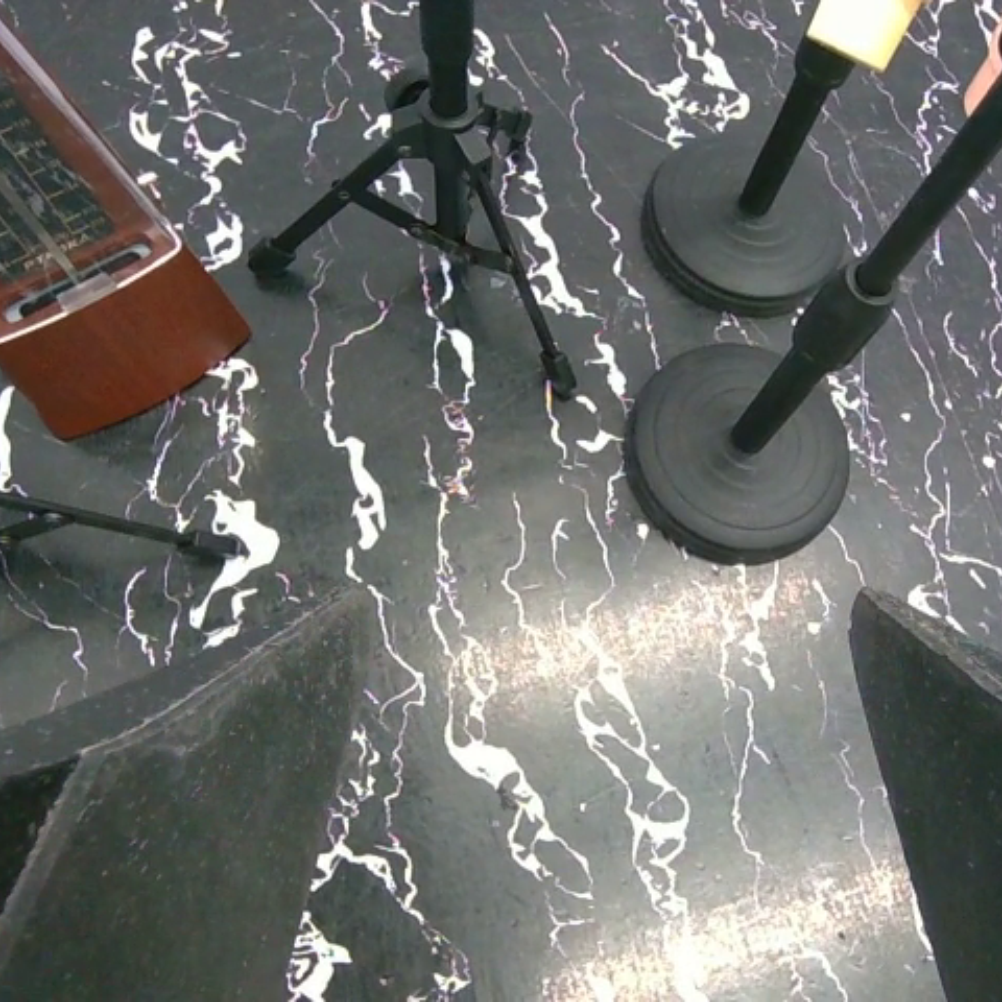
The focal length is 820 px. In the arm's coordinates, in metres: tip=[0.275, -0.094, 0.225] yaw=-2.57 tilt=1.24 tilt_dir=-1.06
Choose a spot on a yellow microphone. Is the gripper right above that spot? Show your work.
Yellow microphone: at (879, 32)
Going straight down, the gripper lands at: (525, 725)
Error right in the image ≈ 0.075 m
Error up in the image ≈ 0.166 m
Image right, in the arm's axes = (cos(yaw), sin(yaw)) = (cos(-2.57), sin(-2.57)) = (-0.841, -0.541)
Image up, in the arm's axes = (-sin(yaw), cos(yaw)) = (0.541, -0.841)
Move = error right * image right + error up * image up = 0.075 * (-0.841, -0.541) + 0.166 * (0.541, -0.841) = (0.027, -0.180) m
New position = tip + move = (0.275, -0.094) + (0.027, -0.180) = (0.302, -0.274) m
Distance to move = sqrt(0.027^2 + (-0.180)^2) = 0.182 m
Lined up (within 0.02 m)? 0.182 >= 0.02, so no
